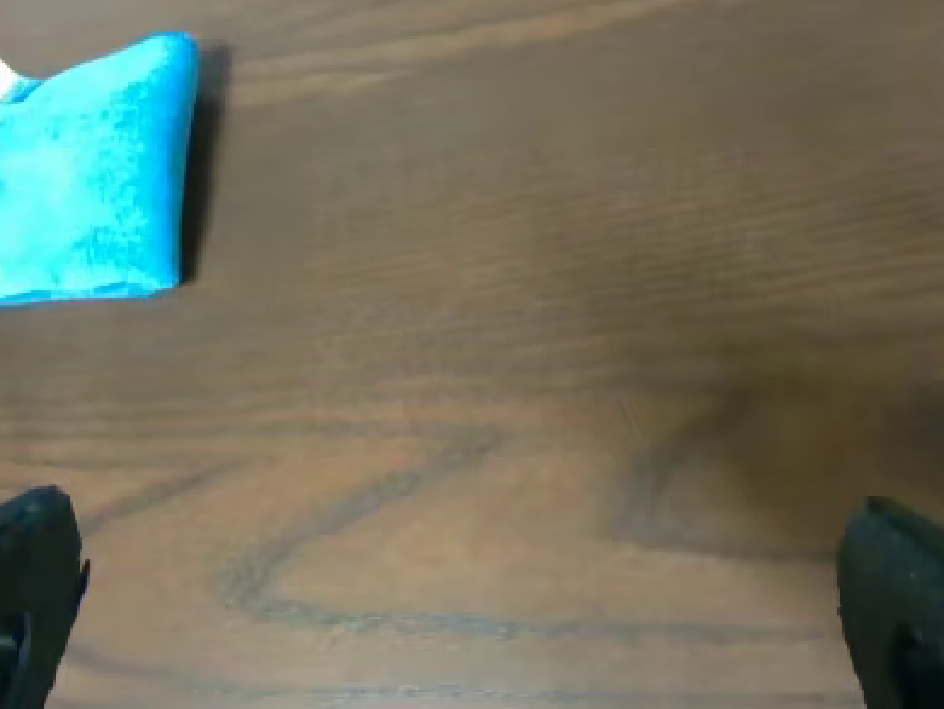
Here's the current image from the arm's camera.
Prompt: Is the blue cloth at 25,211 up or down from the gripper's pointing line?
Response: Down

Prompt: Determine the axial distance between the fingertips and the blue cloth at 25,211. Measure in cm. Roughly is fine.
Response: About 25 centimetres

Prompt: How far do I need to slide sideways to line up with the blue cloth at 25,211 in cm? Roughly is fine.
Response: Left 19 centimetres

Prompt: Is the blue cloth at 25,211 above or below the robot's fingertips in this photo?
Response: Above

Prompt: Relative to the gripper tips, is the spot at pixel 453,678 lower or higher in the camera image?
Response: Lower

